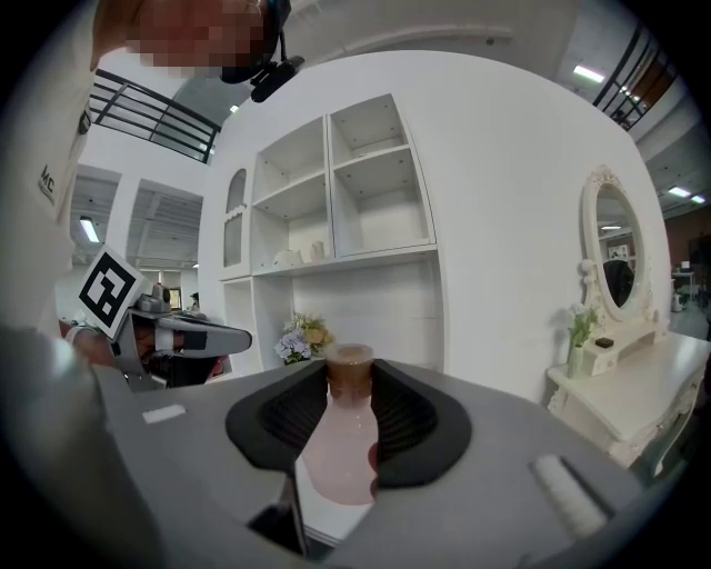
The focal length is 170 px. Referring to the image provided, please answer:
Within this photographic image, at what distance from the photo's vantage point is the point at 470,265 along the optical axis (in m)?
0.53

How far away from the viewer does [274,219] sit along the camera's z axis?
2.333ft

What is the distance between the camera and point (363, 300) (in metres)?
0.69

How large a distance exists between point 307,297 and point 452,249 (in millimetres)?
648

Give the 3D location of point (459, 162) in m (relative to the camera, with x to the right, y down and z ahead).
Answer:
(0.417, -0.479, 0.523)

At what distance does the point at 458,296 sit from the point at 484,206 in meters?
0.36

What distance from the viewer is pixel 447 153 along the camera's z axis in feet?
1.76

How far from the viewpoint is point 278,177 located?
723 millimetres

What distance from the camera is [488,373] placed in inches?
19.52

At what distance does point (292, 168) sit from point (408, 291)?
83.7 cm

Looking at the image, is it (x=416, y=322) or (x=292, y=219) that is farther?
(x=292, y=219)

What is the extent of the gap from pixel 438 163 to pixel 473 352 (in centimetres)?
74.5

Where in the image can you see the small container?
[339, 450]

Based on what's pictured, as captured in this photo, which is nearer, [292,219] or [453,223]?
[453,223]

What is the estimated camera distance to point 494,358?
49.1 centimetres

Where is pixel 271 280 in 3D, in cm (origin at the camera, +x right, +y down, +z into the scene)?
(-36.7, -0.7, 68.9)

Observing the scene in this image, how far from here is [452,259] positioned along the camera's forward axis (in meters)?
0.55
